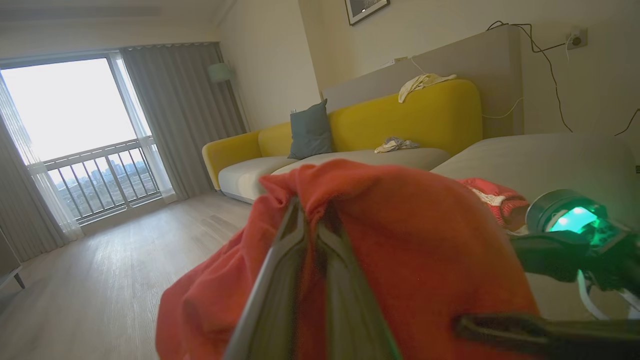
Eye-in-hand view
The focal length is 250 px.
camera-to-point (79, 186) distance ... 2.78 meters
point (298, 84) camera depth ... 2.65 meters
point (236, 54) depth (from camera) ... 3.42 meters
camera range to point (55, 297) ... 1.43 meters
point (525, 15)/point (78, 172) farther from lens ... point (78, 172)
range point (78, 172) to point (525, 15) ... 4.27 meters
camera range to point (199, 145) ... 3.53 meters
